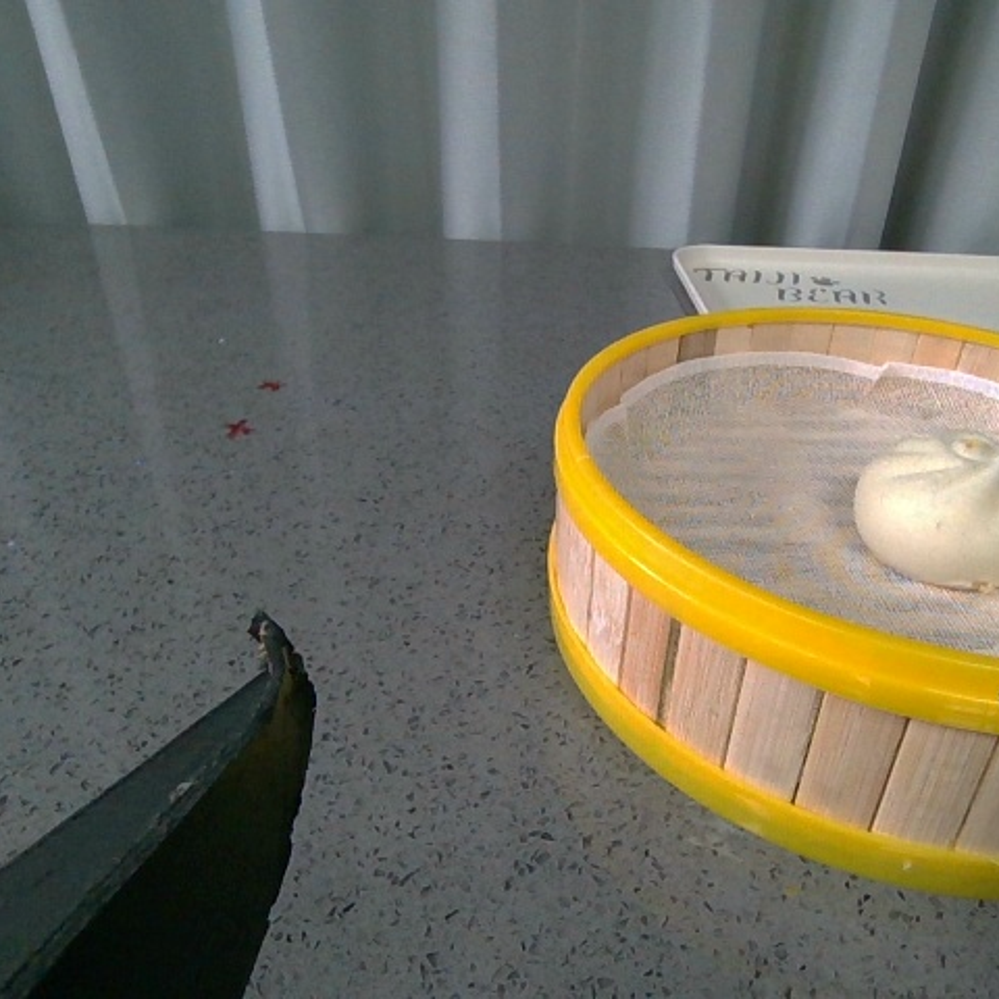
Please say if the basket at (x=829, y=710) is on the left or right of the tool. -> Right.
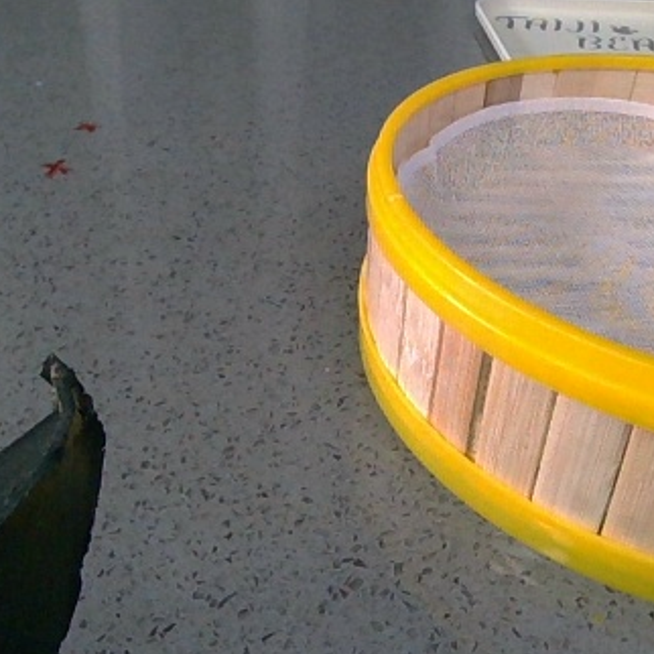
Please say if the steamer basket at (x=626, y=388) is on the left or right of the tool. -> Right.
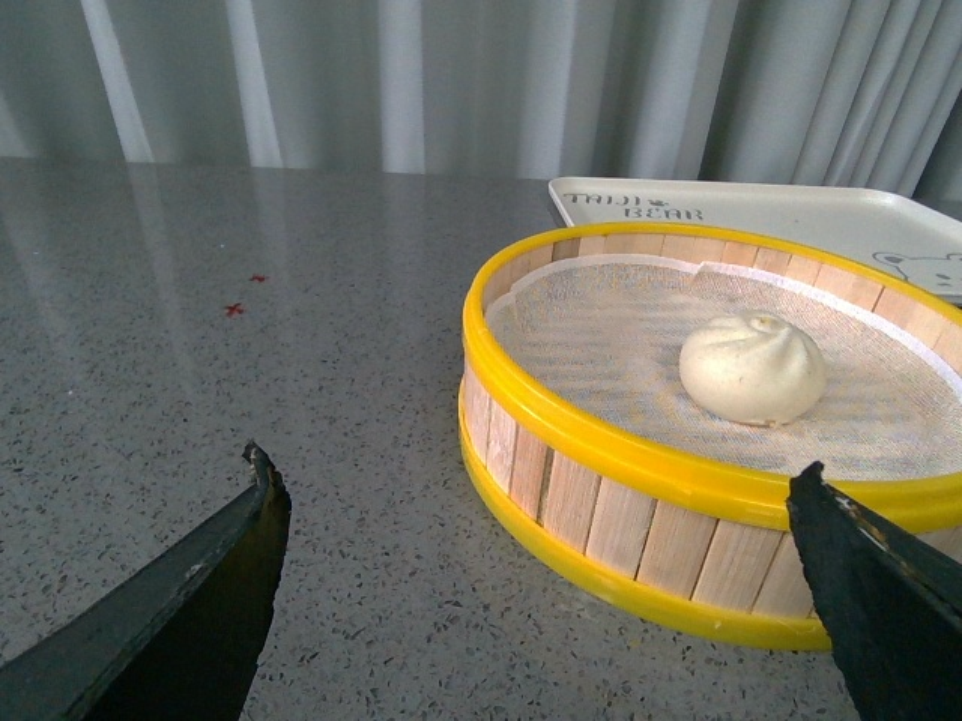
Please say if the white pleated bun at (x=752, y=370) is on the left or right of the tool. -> Right.
